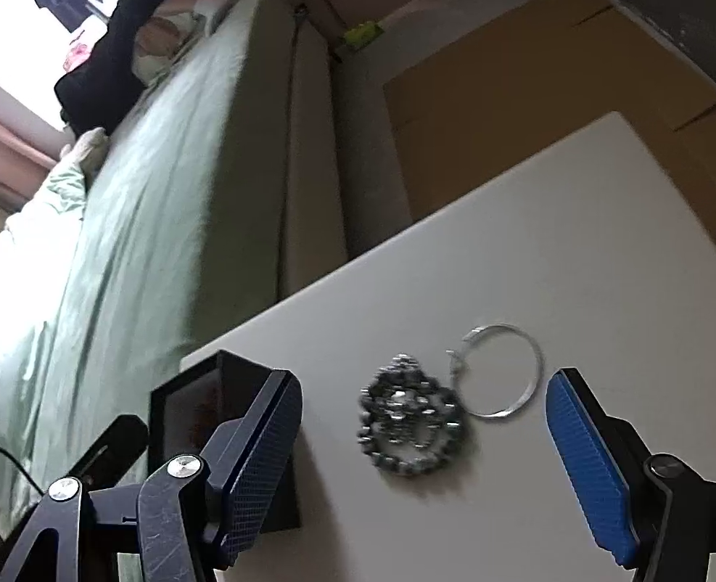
whats closer to the camera the point at [199, 19] or the table at [559, 213]
If something is missing from the image, reply skip. Answer: The table at [559, 213].
Does this frame include the green-covered bed? Write 1 for yes and 0 for no. Answer: 1
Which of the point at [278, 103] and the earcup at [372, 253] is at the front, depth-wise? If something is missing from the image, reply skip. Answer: skip
Quick one: depth of the point at [530, 524]? Measure in cm. No need to be exact. Answer: Roughly 18 cm.
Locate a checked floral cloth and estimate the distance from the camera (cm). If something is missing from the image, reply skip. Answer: skip
